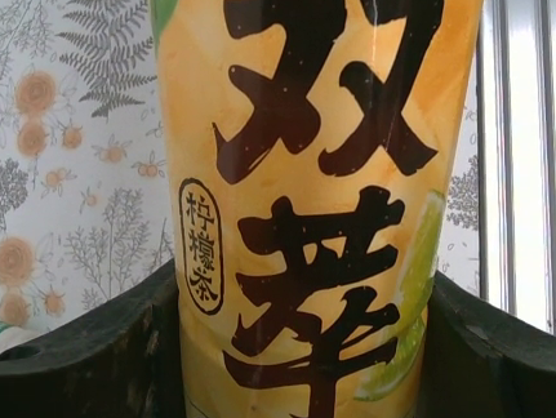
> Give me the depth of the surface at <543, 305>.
13.5 in
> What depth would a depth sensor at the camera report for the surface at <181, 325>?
4.0 in
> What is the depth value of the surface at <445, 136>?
3.0 in
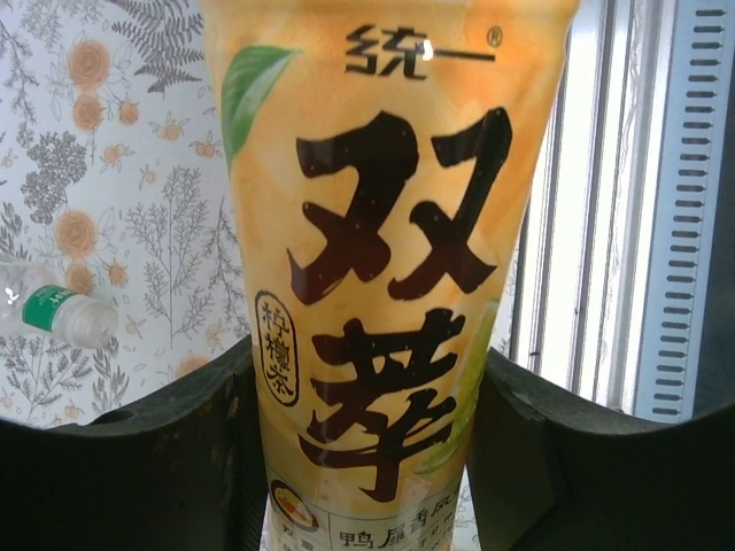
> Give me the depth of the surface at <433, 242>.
2.9 in
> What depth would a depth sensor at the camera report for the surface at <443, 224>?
2.9 in
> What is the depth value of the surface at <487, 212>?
3.0 in
